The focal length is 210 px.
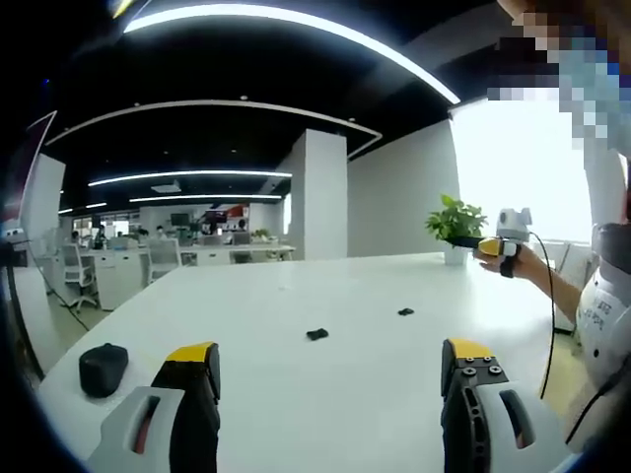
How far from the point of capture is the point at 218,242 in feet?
13.68

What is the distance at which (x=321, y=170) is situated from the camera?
121.65 inches

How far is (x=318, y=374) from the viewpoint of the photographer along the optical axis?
0.673 ft

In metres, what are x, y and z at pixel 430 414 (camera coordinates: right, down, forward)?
(0.094, 0.147, 0.124)

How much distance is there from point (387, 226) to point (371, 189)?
81.6 centimetres

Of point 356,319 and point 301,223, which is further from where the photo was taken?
point 301,223

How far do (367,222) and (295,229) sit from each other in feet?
4.49

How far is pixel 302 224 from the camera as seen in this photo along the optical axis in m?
3.13

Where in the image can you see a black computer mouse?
(102, 358)

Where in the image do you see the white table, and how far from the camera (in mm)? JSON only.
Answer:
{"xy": [296, 305], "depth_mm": 443}

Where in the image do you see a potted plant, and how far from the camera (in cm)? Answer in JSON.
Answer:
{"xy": [452, 224], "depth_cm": 94.5}

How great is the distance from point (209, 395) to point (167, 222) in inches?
259.91

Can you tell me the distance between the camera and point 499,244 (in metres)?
0.28

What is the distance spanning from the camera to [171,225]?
469.3 cm

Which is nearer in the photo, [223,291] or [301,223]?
[223,291]

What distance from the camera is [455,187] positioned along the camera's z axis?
2167mm

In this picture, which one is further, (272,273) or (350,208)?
(350,208)

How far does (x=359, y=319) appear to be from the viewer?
36.7cm

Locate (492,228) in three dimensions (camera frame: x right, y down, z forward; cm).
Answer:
(190.8, -23.6, 181.6)

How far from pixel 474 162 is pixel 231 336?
2.81 metres
